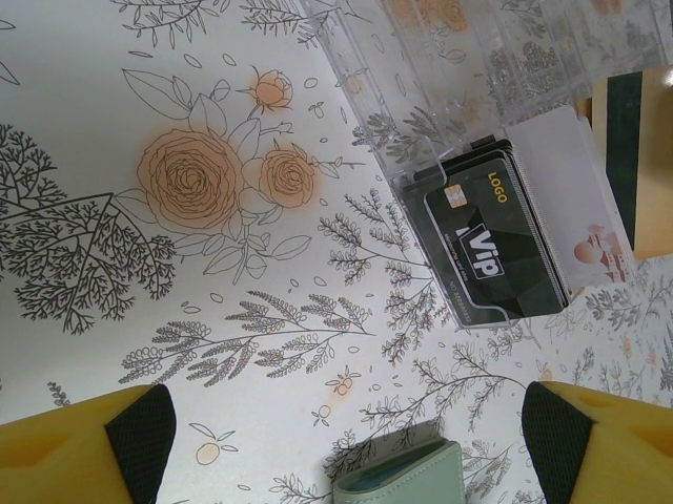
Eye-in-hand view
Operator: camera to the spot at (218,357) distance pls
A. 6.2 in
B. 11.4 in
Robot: A
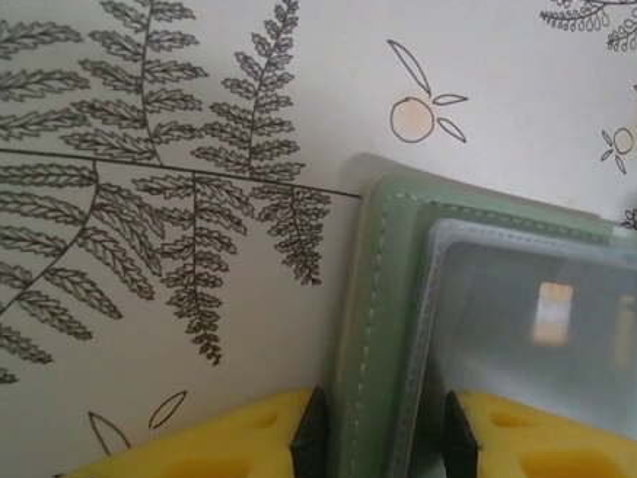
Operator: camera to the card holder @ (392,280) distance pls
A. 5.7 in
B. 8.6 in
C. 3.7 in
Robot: C
